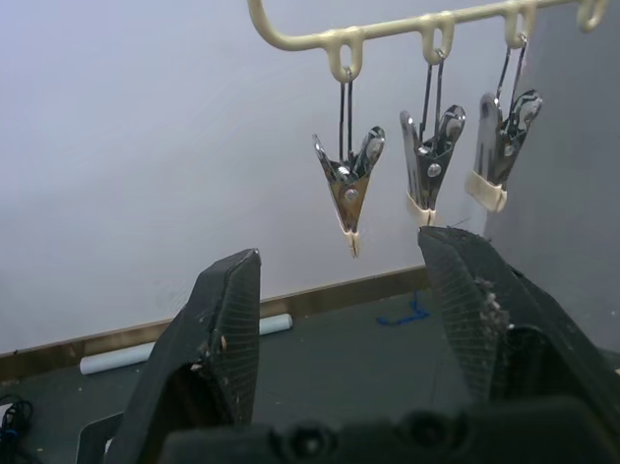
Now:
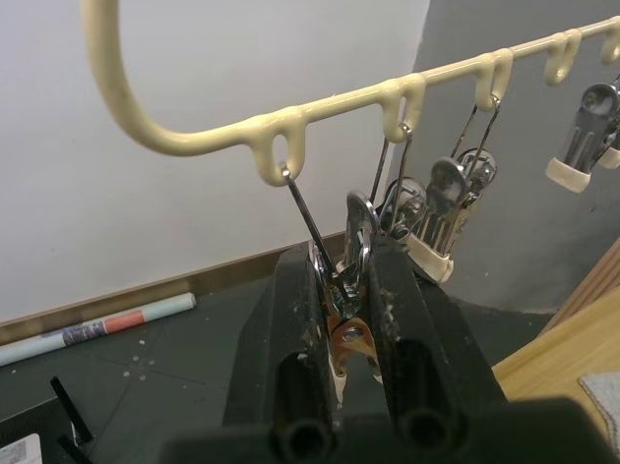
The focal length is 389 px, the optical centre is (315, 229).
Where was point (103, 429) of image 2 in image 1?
hidden
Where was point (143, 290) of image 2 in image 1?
hidden
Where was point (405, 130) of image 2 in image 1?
moved
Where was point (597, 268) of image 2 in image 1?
out of view
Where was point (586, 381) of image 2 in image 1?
out of view
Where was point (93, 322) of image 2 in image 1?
hidden
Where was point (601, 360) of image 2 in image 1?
out of view
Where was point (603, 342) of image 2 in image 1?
out of view
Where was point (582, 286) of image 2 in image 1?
out of view
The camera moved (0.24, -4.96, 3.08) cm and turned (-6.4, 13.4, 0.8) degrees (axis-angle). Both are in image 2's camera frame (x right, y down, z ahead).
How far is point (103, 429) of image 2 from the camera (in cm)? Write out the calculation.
Match in image 1: hidden, so can't triangulate
Depth ≈ 78.2 cm
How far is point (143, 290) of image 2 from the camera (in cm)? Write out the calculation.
Match in image 1: hidden, so can't triangulate
Depth ≈ 97.7 cm
